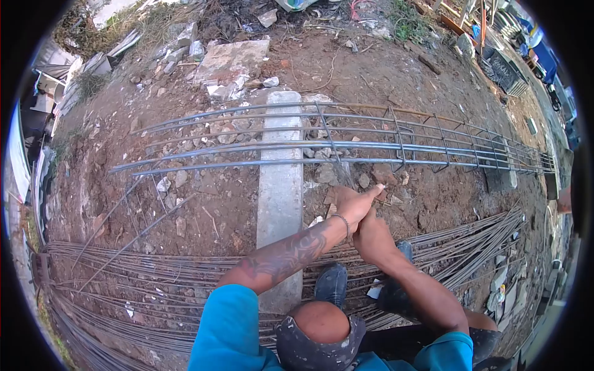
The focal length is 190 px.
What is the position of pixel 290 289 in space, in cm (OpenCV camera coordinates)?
(-1.4, 22.4, 38.4)

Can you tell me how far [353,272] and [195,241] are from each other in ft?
1.921

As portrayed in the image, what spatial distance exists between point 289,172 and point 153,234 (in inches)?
26.60

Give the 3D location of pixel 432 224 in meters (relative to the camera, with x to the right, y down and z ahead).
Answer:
(0.582, 0.149, 0.655)

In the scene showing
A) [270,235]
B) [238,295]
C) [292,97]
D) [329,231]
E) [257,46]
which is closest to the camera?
[238,295]

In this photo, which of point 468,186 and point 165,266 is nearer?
point 165,266

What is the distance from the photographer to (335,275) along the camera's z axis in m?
0.538

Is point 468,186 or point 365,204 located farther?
point 468,186

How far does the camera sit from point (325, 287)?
1.750 ft

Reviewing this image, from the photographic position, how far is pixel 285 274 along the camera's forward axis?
0.288 m

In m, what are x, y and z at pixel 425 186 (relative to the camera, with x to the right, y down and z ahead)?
(0.538, -0.013, 0.668)

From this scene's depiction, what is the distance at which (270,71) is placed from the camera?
0.793m

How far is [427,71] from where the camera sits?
781 mm

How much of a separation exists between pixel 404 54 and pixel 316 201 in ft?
3.322

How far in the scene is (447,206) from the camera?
0.676 metres

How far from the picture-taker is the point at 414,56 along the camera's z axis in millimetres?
788

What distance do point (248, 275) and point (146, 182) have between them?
748 mm

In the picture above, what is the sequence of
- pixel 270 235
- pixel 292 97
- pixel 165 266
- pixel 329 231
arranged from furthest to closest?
pixel 165 266, pixel 292 97, pixel 270 235, pixel 329 231

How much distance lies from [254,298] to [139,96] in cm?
138.9

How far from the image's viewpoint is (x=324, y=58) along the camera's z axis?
0.792 metres

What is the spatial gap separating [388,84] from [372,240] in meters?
0.804

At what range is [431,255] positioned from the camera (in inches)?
22.59

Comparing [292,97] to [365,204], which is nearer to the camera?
[365,204]
